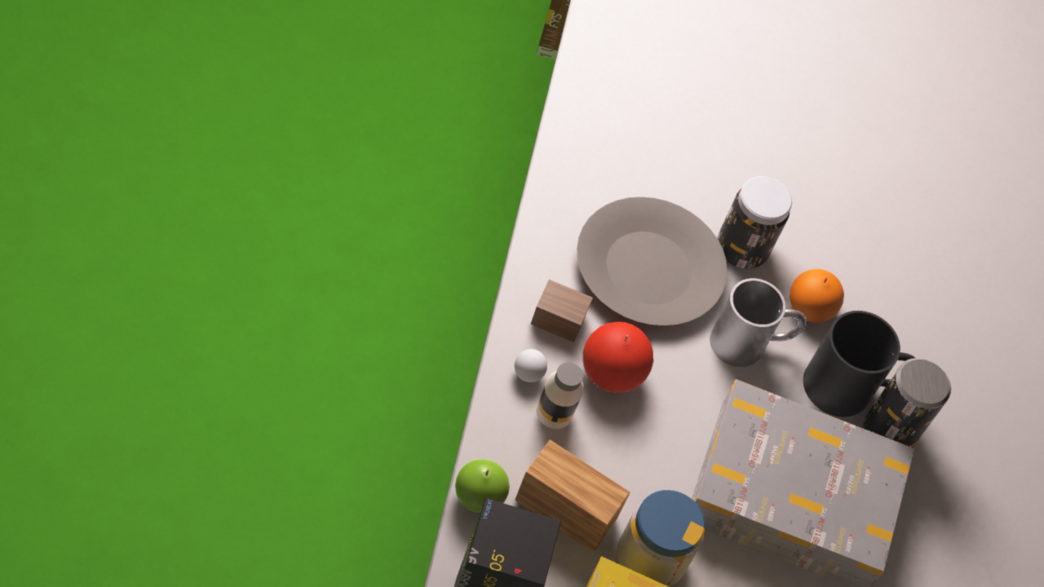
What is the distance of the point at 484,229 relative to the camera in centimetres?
348.9

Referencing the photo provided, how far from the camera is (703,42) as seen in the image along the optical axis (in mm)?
2549

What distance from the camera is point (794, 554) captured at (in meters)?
2.13

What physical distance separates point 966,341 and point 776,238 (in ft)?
0.91

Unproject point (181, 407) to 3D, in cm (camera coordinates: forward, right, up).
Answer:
(318.0, -57.0, -19.0)

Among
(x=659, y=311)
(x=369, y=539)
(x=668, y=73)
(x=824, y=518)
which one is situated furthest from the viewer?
(x=369, y=539)

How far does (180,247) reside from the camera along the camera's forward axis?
335.1 centimetres

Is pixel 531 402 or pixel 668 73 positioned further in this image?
pixel 668 73

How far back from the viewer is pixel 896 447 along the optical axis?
218.4 centimetres

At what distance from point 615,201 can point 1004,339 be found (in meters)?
0.52

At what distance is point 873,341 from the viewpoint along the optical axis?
225.4 centimetres

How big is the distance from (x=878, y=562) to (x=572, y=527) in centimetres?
34.0

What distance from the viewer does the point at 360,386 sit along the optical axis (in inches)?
128.47

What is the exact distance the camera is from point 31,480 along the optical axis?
3.06 meters

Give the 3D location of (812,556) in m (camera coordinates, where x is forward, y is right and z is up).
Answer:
(2.116, 0.324, -0.293)

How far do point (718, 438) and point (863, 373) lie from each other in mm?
186

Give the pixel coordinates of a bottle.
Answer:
(560, 396)

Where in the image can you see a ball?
[530, 365]

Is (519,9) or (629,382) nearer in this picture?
(629,382)
